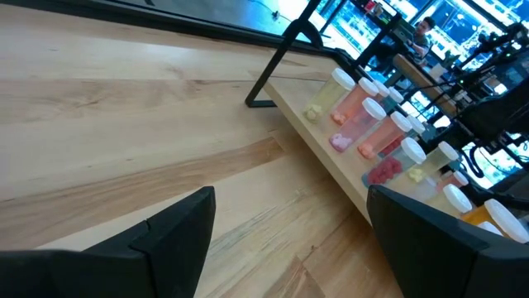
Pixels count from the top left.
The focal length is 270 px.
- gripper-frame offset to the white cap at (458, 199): Right 15.7 centimeters, then down 6.3 centimeters, then forward 10.9 centimeters
